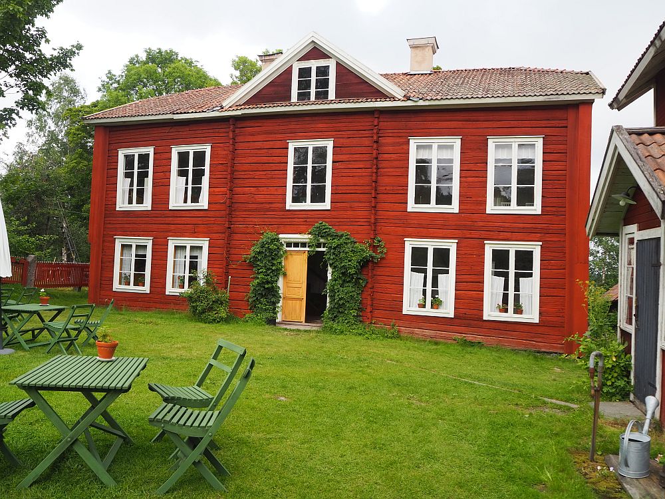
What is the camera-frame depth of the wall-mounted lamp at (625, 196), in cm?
716.8
